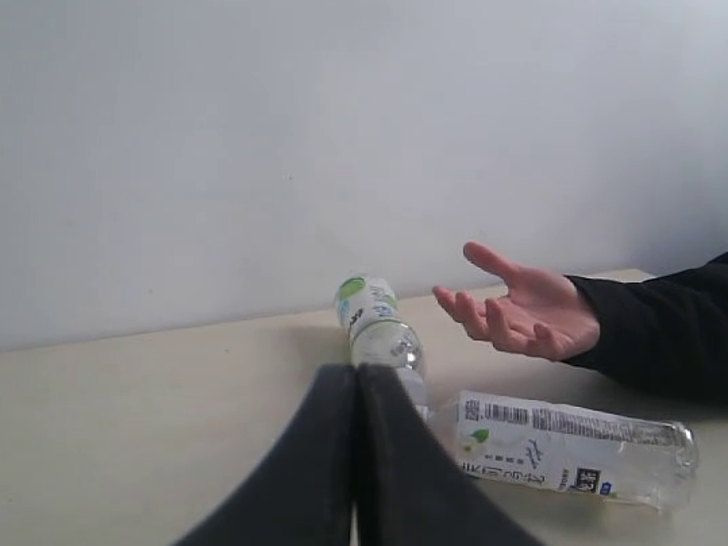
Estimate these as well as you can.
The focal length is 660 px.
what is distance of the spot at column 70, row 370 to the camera 62.5 centimetres
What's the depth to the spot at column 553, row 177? 90.3 centimetres
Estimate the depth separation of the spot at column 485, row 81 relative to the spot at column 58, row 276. 12.5 centimetres
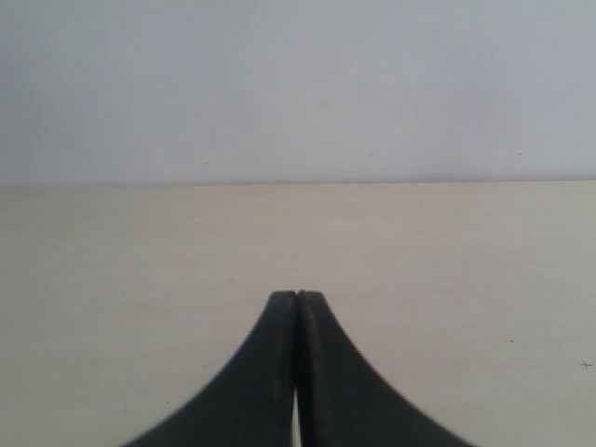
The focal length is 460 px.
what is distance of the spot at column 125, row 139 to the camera 65.5 centimetres
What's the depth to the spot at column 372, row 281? 47.9 centimetres
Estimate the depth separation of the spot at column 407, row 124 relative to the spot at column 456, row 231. 11.6 centimetres
